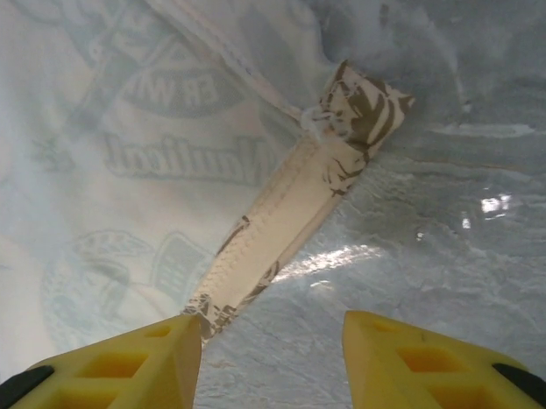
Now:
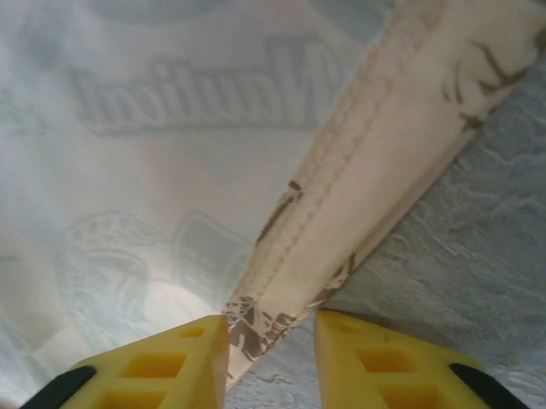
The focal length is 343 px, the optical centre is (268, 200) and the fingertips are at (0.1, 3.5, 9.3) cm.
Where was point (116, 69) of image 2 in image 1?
[137, 137]
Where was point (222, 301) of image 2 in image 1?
[187, 298]
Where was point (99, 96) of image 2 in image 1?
[122, 151]
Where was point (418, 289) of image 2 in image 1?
[319, 287]
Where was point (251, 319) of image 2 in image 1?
[205, 311]
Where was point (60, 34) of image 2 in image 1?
[102, 111]
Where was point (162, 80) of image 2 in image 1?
[168, 148]
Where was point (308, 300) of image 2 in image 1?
[246, 295]
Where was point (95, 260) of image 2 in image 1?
[85, 268]
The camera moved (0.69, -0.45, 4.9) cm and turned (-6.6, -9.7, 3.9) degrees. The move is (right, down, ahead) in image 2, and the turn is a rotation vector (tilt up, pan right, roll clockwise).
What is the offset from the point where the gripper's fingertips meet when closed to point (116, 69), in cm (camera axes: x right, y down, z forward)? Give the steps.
Same point in image 1: (137, 137)
Lens distortion: small
Corrected for the turn = (137, 137) rotated by (6.6, 9.7, -3.9) degrees = (192, 106)
Parallax in x = 192 − 116 = 76 px
Pixels from centre = 192 − 268 = -76 px
Depth = (focal length × move right − pixels from centre × move ahead) ÷ parallax = (343 × 0.69 − (-76) × 4.9) ÷ 76 = (236.67 − (-372.4)) ÷ 76 = 609.07 ÷ 76 = 8.0 cm
Right of the camera = (x − centre x) × depth ÷ focal length = (116 − 268) × 8.0 ÷ 343 = -3.5 cm
Down from the camera = (y − centre y) × depth ÷ focal length = (69 − 200) × 8.0 ÷ 343 = -3.1 cm
Offset = (right, down, depth) − fingertips = (-3.5, -3.1, 8.0) − (0.1, 3.5, 9.3) = (-3.6, -6.6, -1.3) cm
Between the fingers? no
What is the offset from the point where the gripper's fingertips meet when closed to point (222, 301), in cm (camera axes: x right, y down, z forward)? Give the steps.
Same point in image 1: (187, 298)
Lens distortion: small
Corrected for the turn = (187, 298) rotated by (6.6, 9.7, -3.9) degrees = (253, 258)
Parallax in y = 258 − 301 = -43 px
Pixels from centre = 258 − 200 = 58 px
Depth = (focal length × move down − pixels from centre × move ahead) ÷ parallax = (343 × (-0.45) − 58 × 4.9) ÷ (-43) = (-154.35 − 284.2) ÷ (-43) = -438.55 ÷ (-43) = 10.2 cm
Right of the camera = (x − centre x) × depth ÷ focal length = (222 − 268) × 10.2 ÷ 343 = -1.4 cm
Down from the camera = (y − centre y) × depth ÷ focal length = (301 − 200) × 10.2 ÷ 343 = 3.0 cm
Offset = (right, down, depth) − fingertips = (-1.4, 3.0, 10.2) − (0.1, 3.5, 9.3) = (-1.5, -0.5, 0.9) cm
Between the fingers? maybe
